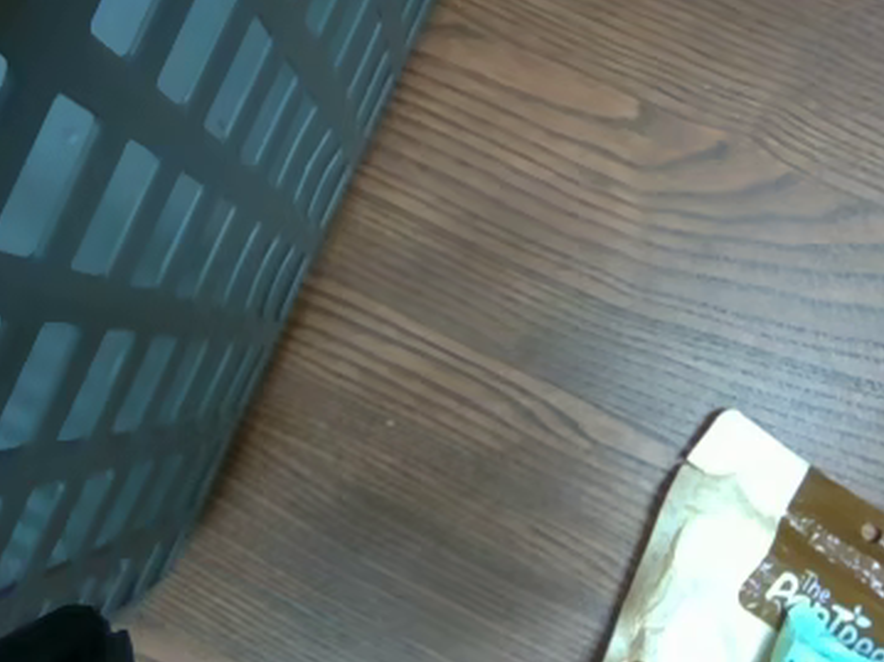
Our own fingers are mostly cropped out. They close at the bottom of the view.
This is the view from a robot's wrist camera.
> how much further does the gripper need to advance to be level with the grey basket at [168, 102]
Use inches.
about 3.9 in
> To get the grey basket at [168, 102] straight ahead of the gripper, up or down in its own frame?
up
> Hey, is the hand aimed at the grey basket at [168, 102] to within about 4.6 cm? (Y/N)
N
